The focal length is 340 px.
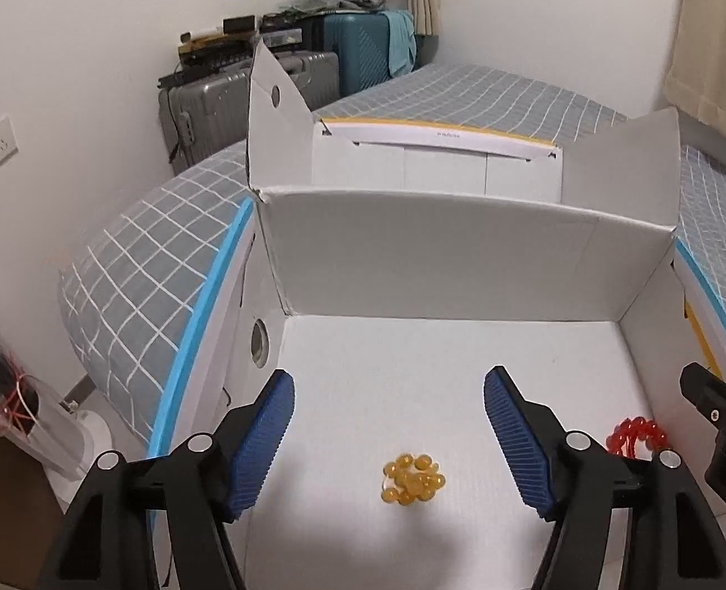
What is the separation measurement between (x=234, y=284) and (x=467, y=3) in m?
1.329

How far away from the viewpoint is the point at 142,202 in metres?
0.422

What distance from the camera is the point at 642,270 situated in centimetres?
22.8

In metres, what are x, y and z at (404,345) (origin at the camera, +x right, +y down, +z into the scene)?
(0.033, 0.040, 0.272)

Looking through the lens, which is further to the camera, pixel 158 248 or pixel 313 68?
pixel 313 68

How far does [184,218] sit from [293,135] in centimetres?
19.0

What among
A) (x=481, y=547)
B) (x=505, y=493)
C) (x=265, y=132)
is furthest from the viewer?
(x=265, y=132)

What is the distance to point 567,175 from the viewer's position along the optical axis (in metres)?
0.391

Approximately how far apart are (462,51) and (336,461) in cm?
136.5

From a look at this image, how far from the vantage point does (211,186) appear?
1.451ft

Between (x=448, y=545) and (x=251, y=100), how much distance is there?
31.4cm

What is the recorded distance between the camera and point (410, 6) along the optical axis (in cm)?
86.9

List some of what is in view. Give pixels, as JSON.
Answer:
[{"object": "yellow bead bracelet", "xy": [412, 479]}]

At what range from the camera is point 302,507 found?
0.618ft

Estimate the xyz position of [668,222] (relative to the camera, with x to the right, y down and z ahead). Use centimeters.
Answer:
(26.3, -6.3, 20.3)

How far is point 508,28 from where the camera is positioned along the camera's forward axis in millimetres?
854

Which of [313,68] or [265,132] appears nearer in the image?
[265,132]

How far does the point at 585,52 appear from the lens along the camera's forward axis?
2.458ft
